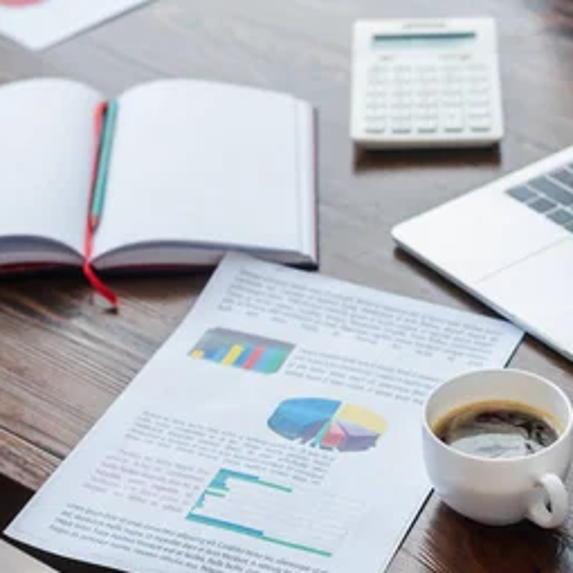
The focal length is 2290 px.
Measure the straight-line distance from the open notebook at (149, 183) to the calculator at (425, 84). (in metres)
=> About 0.218 m, straight-line.
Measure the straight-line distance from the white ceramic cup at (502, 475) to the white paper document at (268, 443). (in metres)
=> About 0.151 m, straight-line.
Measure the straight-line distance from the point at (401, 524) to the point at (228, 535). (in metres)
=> About 0.093 m, straight-line.
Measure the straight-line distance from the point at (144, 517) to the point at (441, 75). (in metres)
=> About 0.459 m, straight-line.
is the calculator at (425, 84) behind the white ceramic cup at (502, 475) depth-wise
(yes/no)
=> Yes
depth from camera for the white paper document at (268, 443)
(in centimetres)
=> 128.1 cm.
